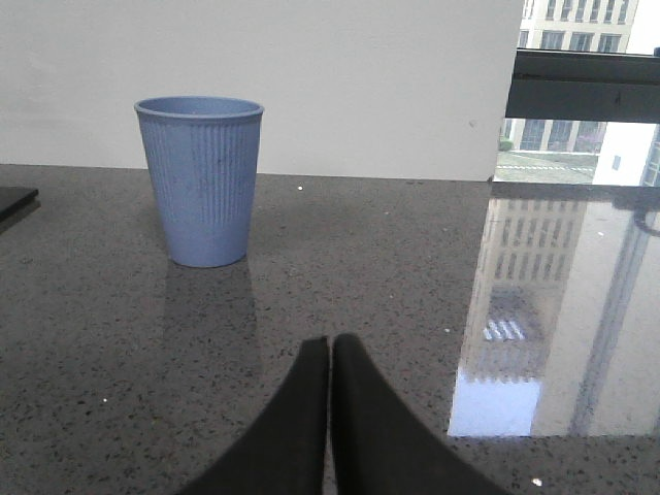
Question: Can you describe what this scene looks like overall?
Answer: A blue ribbed cup stands on a dark, speckled, shiny countertop in front of a plain white wall. On the right, a window shows buildings outside, and its light reflects off the counter. Dark gripper fingers reach in from the bottom of the picture.

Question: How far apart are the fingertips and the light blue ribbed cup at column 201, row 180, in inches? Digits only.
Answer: 8.9

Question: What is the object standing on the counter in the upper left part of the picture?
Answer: It is a blue cup with ribbed sides.

